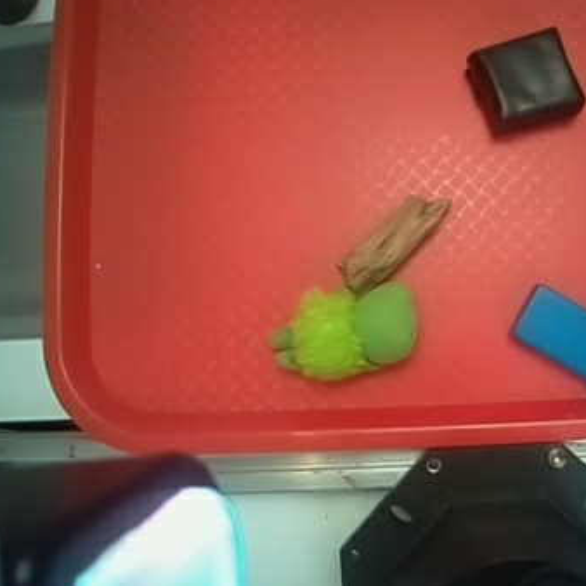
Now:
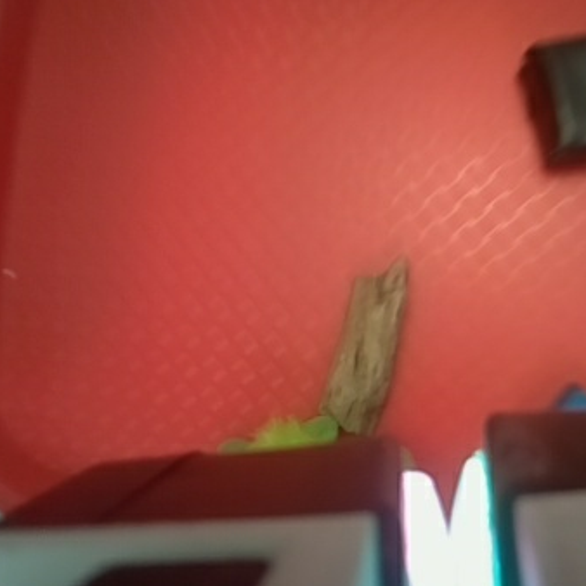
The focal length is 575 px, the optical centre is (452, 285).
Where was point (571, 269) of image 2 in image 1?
[522, 206]
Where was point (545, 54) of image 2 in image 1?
[481, 57]
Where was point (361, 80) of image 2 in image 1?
[352, 91]
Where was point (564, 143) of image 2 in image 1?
[504, 115]
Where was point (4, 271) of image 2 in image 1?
[94, 264]
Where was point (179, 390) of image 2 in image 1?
[246, 334]
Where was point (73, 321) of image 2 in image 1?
[156, 294]
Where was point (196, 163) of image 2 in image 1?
[237, 166]
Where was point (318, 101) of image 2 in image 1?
[322, 110]
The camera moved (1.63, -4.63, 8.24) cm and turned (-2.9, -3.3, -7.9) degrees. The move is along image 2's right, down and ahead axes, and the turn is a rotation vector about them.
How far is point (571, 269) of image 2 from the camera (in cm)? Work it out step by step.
Match in image 1: (522, 206)
Lens distortion: small
Without the rotation = (522, 206) rotated by (2.9, 3.3, 7.9) degrees = (569, 188)
Shift in y = 188 - 269 = -81 px
Pixels from centre = 188 - 285 = -97 px
Depth = (focal length × move down - pixels from centre × move ahead) / shift = (575 × (-4.63) - (-97) × 8.24) / (-81) = (-2662.25 - (-799.28)) / (-81) = -1862.97 / (-81) = 23.0 cm
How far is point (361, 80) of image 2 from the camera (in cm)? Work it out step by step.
Match in image 1: (352, 91)
Lens distortion: small
Without the rotation = (352, 91) rotated by (2.9, 3.3, 7.9) degrees = (414, 50)
Shift in x = 414 - 361 = 53 px
Pixels from centre = 414 - 452 = -38 px
Depth = (focal length × move right - pixels from centre × move ahead) / shift = (575 × 1.63 - (-38) × 8.24) / 53 = (937.25 - (-313.12)) / 53 = 1250.37 / 53 = 23.6 cm
